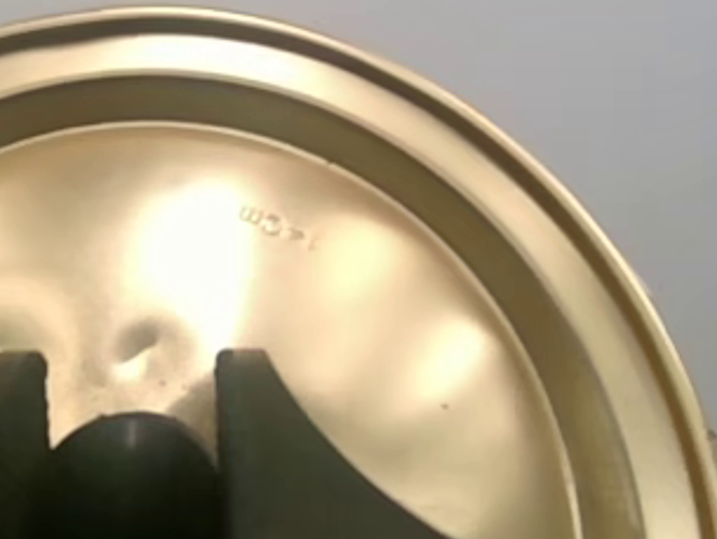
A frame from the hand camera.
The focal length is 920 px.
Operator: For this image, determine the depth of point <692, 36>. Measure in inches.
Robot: 14.4 inches.
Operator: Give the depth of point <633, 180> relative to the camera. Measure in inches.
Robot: 13.5 inches.
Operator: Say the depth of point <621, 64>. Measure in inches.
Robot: 14.2 inches.
